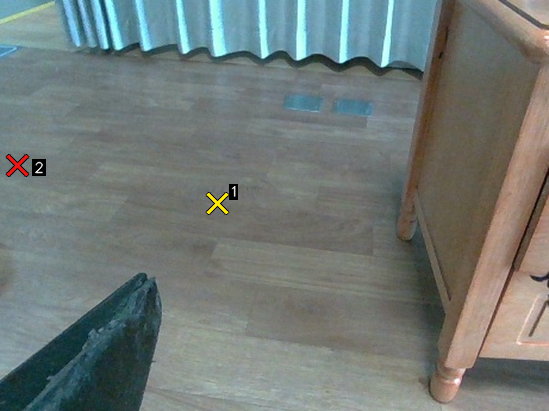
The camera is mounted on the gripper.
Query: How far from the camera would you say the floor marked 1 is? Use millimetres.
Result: 1077 mm
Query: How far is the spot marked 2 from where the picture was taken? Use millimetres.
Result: 1218 mm
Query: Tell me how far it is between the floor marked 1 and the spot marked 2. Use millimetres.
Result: 543 mm
